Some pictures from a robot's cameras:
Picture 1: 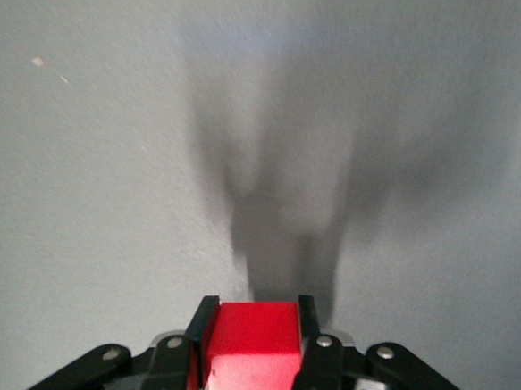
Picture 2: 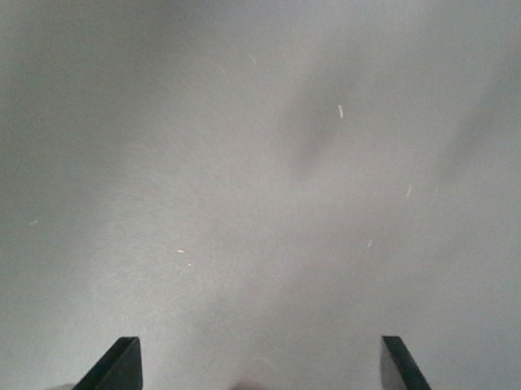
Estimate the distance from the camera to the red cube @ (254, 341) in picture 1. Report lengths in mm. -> 121
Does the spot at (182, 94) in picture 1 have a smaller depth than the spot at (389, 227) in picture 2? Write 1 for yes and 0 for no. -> 1
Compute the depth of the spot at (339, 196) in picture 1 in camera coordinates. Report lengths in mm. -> 156
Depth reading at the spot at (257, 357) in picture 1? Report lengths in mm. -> 115
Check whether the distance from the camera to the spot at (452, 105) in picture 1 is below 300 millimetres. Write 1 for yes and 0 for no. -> 1
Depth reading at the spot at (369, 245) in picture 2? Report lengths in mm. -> 275
